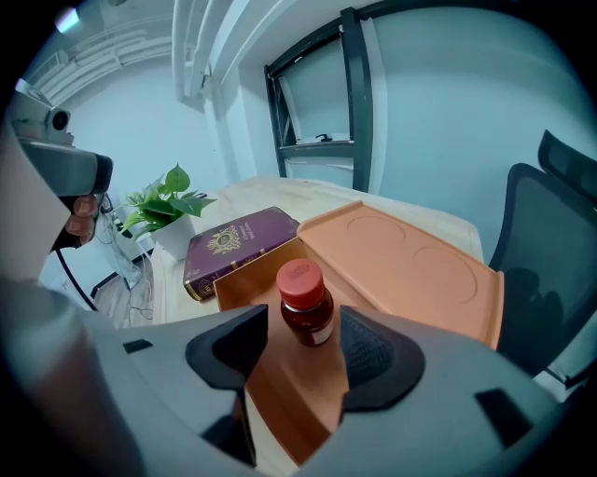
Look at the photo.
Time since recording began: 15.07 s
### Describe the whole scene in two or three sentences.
A gripper with dark fingertips is positioned around a small brown bottle with a red cap, above an open orange box on a light table. A thick purple book with gold decoration, a potted green plant and a flat orange lid or tray are nearby. A dark chair stands to the right, and there are pale walls and a dark-framed window behind.

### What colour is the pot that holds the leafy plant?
White

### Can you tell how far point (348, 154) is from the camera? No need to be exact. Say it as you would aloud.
Seven hundred eighty-one millimetres.

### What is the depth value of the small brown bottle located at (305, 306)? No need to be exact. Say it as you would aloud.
Eighty-five millimetres.

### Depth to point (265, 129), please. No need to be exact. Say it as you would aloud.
One thousand one hundred forty-five millimetres.

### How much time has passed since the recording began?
15.07 seconds have passed since the recording began.

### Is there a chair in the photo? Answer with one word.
Yes

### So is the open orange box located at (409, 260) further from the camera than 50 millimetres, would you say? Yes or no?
Yes.

